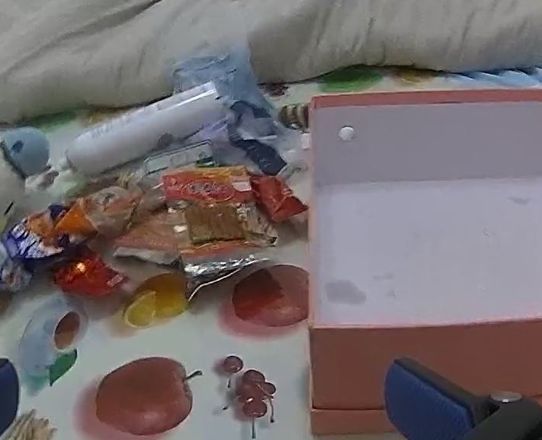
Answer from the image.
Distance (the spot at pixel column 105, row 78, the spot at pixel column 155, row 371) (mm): 550
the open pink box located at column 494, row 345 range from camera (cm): 34.8
